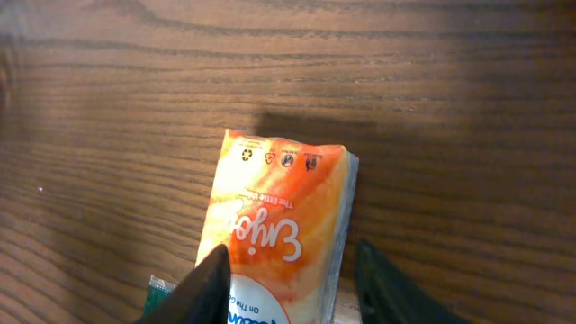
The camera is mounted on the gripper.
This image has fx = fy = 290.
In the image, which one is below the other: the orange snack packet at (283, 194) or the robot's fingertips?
In the image, the robot's fingertips are below the orange snack packet at (283, 194).
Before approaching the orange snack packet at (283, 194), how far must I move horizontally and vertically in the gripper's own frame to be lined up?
It's 1 millimetre left and 21 millimetres up in the gripper's frame.
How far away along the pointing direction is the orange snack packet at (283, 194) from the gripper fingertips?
11 millimetres or so.
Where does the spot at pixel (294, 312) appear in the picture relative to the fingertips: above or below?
In the picture, the spot at pixel (294, 312) is below the fingertips.
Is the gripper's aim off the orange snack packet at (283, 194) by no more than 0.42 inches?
no
